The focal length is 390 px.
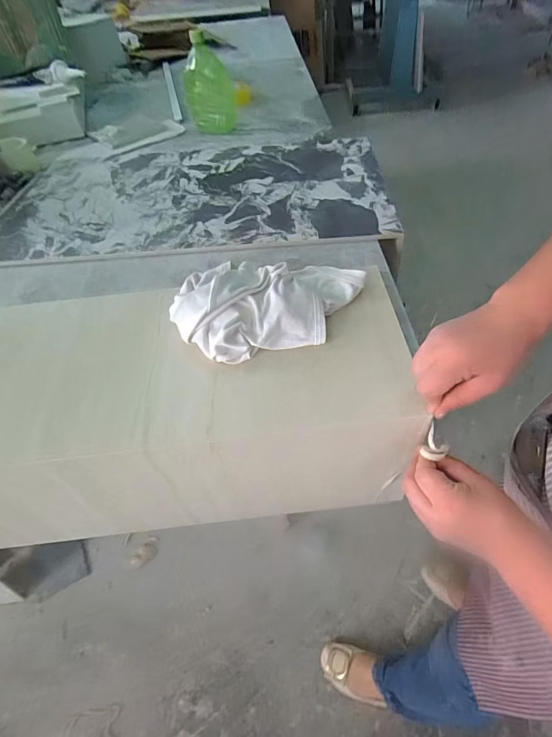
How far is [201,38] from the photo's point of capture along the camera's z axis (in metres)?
0.830

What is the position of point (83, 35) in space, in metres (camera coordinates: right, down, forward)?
(-0.523, -0.913, 1.125)

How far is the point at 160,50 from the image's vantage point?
137.9 centimetres

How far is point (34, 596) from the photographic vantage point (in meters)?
1.126

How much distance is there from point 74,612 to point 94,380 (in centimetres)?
95.4

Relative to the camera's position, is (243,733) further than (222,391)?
Yes

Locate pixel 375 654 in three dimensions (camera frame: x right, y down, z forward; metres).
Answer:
(0.247, 0.699, 0.918)

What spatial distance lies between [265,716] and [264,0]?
306.5 centimetres

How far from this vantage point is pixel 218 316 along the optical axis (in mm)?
466

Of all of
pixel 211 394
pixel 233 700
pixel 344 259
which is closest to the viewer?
pixel 211 394

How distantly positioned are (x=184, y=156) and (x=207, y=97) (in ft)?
0.584

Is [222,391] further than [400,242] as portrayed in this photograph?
No

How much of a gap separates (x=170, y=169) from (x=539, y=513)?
34.84 inches

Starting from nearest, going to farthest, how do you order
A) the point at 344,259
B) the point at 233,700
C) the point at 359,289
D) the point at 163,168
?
the point at 359,289 < the point at 344,259 < the point at 163,168 < the point at 233,700

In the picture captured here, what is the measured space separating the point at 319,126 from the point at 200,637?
1.344m

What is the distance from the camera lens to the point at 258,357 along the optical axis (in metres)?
0.477

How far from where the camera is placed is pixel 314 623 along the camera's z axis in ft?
3.338

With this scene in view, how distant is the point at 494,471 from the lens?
1231 mm

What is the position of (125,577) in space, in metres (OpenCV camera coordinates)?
(-0.426, 0.601, 1.130)

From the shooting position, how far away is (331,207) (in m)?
0.699

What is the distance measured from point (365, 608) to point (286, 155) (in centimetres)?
114.4

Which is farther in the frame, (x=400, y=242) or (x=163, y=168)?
(x=163, y=168)

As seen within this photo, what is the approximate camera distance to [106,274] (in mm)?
633
